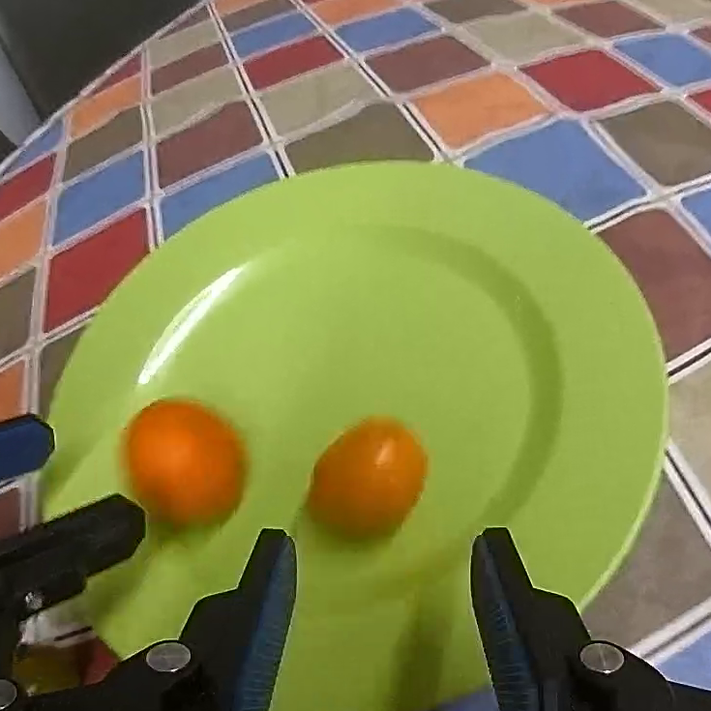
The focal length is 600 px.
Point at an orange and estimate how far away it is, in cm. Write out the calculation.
Position in the image: (183, 458)
Edges: (183, 399), (183, 524)
Size in the image = 524 - 399 = 125 px
True size ≈ 3.8 cm
Distance = focal length × true size / size in the image = 600 × 3.8 / 125 = 18.2 cm
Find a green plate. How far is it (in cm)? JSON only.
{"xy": [441, 300], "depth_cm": 22.1}
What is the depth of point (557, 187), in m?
0.255
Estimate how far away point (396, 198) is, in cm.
24.3
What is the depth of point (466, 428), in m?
0.191
